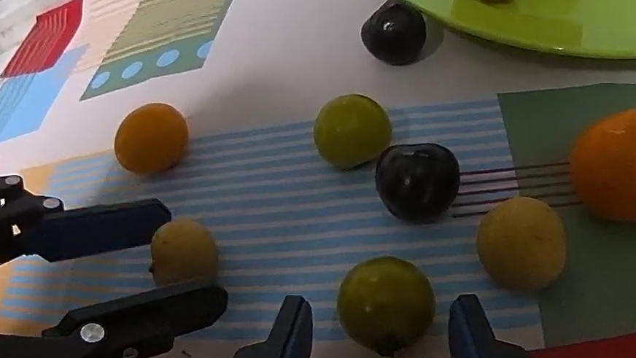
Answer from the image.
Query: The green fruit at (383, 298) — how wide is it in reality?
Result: 0.027 m
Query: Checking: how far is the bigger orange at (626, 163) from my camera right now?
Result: 0.118 m
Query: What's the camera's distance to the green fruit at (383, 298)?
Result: 0.117 m
